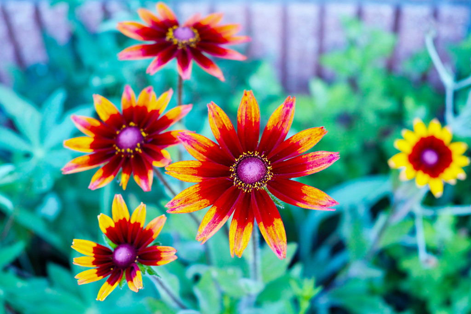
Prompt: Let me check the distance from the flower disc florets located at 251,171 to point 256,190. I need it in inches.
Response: 0.5 inches

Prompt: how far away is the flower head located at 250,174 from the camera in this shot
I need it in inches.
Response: 10.4 inches

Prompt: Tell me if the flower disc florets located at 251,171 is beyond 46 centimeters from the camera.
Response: no

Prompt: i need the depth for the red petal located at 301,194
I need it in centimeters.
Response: 25.8 centimeters

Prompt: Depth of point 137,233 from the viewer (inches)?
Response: 10.8 inches

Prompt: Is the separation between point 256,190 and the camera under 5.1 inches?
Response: no

